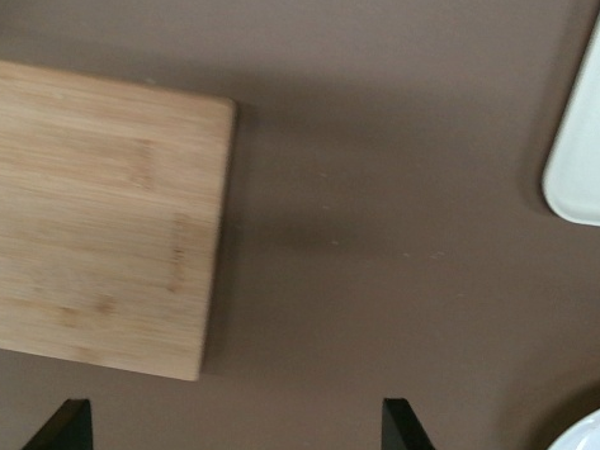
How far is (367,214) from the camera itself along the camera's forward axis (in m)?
0.366

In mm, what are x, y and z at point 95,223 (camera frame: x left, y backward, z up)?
(150, -352, 1)

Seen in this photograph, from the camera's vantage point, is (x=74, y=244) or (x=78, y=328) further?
(x=78, y=328)

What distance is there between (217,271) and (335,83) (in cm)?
16.8

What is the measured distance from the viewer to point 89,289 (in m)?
0.374

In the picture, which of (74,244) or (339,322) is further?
(339,322)

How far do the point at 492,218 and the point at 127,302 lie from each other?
11.20 inches

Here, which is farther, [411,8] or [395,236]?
[395,236]

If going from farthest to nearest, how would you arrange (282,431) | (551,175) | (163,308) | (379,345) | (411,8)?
(282,431)
(379,345)
(163,308)
(551,175)
(411,8)

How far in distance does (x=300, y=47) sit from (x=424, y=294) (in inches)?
8.28

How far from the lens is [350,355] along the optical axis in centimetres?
41.7

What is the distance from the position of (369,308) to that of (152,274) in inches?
6.81

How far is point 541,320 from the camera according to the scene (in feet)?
1.329

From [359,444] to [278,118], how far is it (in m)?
0.310

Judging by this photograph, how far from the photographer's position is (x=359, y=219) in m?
0.367

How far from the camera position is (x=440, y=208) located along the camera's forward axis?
0.365 metres

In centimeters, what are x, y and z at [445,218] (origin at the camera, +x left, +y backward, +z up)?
(-10.7, -36.8, 0.5)

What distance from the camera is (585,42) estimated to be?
0.320 metres

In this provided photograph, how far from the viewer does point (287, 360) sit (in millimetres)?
419

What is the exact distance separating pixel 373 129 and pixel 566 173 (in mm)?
139

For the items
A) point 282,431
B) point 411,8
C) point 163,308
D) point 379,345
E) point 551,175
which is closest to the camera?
point 411,8

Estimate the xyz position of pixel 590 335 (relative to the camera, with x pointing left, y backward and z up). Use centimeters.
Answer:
(-23.5, -41.1, -9.0)

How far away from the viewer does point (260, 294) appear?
15.46 inches
